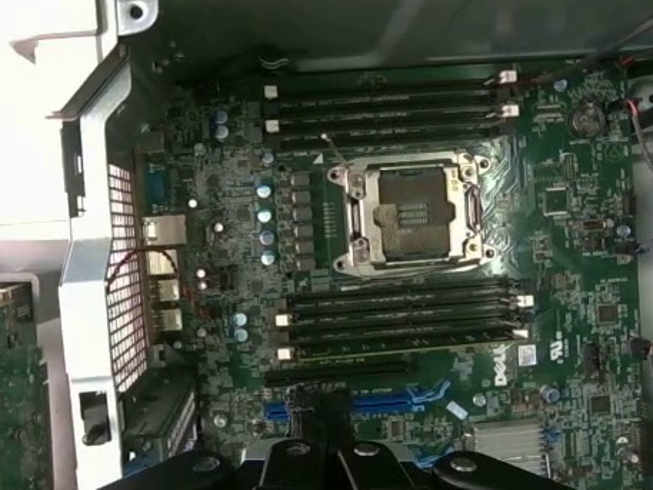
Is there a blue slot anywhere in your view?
Yes, there is a long blue slot near the bottom of the view.
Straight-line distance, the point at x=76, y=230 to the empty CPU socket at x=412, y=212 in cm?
Around 20.7 centimeters.
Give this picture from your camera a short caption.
Gripper over a computer motherboard
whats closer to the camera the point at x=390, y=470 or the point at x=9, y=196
The point at x=390, y=470.
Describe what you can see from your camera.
I'm looking down into an open computer case at a green Dell motherboard with a metal-framed CPU socket between two groups of memory slots, and my black gripper is at the bottom edge.
